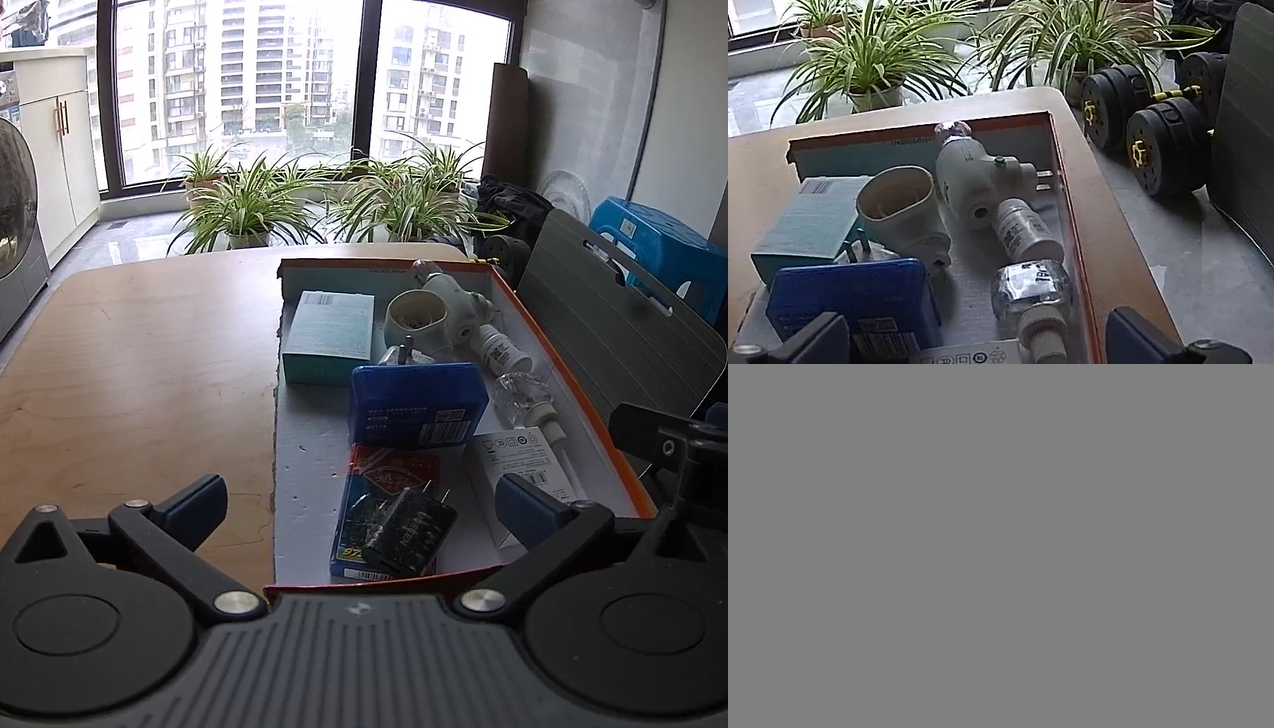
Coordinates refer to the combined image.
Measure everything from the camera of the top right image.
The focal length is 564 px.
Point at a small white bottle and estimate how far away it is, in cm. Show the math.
Location: (1026, 231)
Edges: (1003, 247), (1046, 225)
Apparent size = sqrt((1046 - 1003)**2 + (247 - 225)**2) = 48 px
Physical size ~ 3.0 cm
Distance from the camera = focal length * physical size / apparent size = 564 * 3.0 / 48 = 35.2 cm
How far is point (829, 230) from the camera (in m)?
0.38
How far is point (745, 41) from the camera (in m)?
1.98
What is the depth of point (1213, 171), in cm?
97.4
